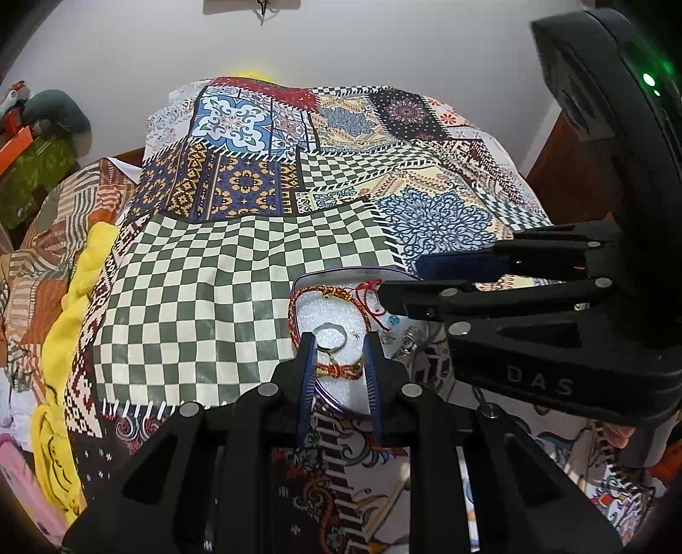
<question>Tell me if pixel (467, 151) is nearer to the camera than 30 inches. Answer in JSON.</question>
<answer>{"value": true}</answer>
<question>camera to the white tray at (337, 313) distance pls
Answer in inches. Answer in JSON.</question>
<answer>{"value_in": 6.7}</answer>
<question>Distance from the bed at (239, 273) to pixel (396, 143) in inches? Answer in JSON.</question>
<answer>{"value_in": 14.3}</answer>
<question>So how far away from us is pixel (314, 235) in this picture in inches? Answer in JSON.</question>
<answer>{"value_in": 9.3}</answer>
